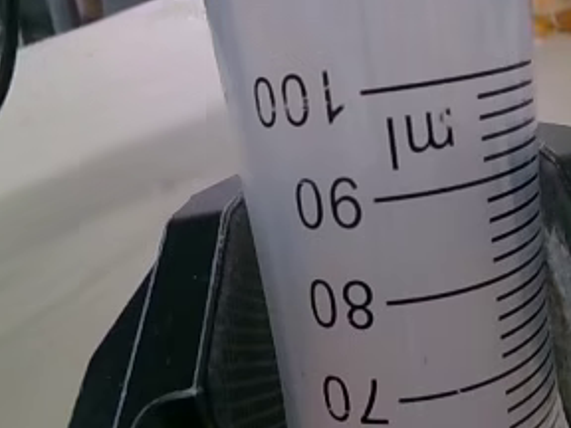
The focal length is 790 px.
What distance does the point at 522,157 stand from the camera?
0.247 ft

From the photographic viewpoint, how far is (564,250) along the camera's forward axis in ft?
0.25

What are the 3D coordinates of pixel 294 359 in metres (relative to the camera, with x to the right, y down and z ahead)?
(0.001, 0.015, 0.081)

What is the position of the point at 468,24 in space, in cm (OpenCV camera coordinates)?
(1.7, -1.7, 7.0)

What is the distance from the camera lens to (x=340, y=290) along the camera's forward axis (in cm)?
7.6

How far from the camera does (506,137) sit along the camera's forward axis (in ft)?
0.24

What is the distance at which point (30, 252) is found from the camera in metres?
0.32

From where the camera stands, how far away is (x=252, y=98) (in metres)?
0.07

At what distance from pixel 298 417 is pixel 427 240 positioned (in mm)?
24

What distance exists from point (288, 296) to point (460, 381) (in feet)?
0.06

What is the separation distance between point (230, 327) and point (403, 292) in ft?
0.06

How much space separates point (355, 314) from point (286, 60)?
25 mm

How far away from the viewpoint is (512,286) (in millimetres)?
77

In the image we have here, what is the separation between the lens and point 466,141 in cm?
7.2

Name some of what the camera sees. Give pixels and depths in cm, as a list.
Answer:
- syringe [395, 167]: 7.2 cm
